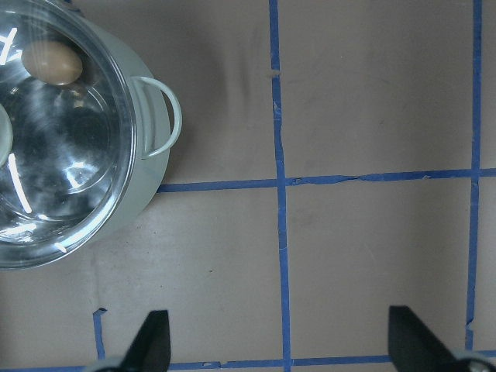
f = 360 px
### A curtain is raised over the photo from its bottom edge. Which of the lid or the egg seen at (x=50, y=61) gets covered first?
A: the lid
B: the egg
A

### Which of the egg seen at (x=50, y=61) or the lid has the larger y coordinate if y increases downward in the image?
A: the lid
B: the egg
A

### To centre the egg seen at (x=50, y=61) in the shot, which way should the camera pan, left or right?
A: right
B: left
B

